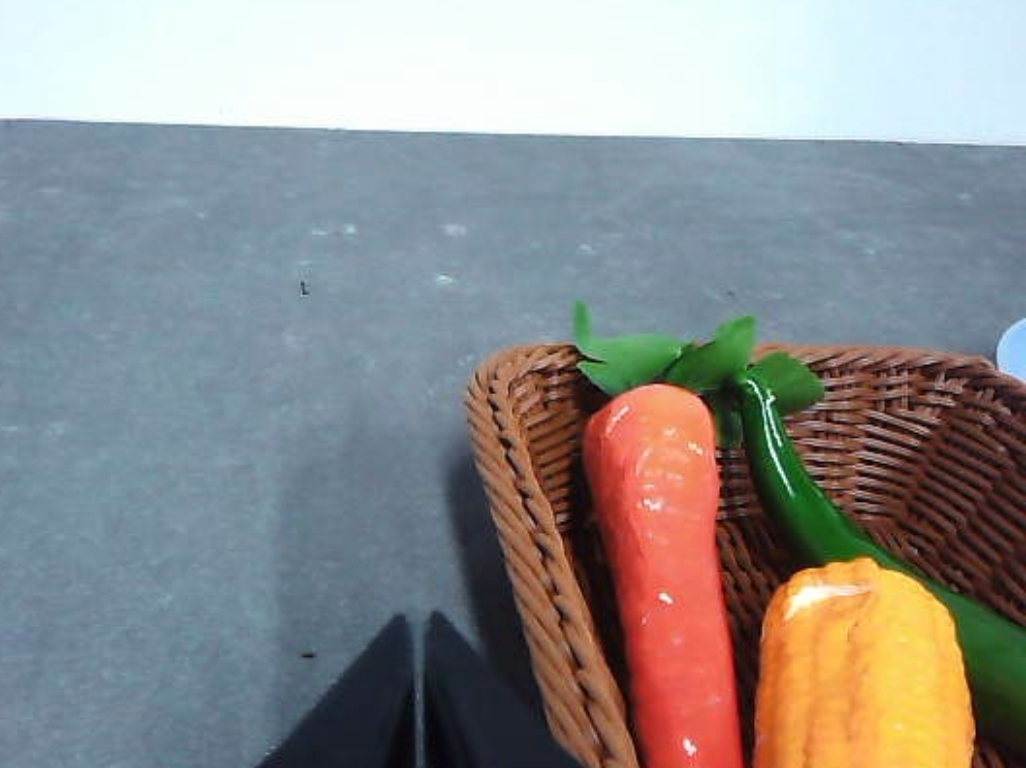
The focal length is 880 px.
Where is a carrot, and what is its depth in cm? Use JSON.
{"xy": [648, 445], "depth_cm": 25.7}
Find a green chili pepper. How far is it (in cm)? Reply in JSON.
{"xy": [821, 536], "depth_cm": 27.4}
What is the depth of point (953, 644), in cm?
21.5
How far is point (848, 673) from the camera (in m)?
0.21
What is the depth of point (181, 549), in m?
0.30
